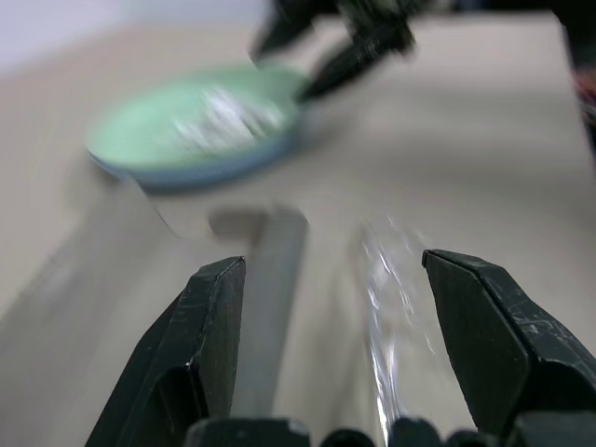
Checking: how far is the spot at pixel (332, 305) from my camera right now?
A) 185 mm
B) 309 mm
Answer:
A)
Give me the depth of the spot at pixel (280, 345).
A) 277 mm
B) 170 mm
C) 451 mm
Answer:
B)
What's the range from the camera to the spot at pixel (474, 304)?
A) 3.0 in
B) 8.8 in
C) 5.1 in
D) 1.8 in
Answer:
A)
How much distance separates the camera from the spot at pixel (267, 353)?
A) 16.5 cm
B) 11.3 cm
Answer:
A)
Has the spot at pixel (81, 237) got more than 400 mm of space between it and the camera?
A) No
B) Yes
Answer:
A)
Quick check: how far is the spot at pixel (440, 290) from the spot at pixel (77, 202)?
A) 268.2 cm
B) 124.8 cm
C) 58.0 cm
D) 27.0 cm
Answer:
D)
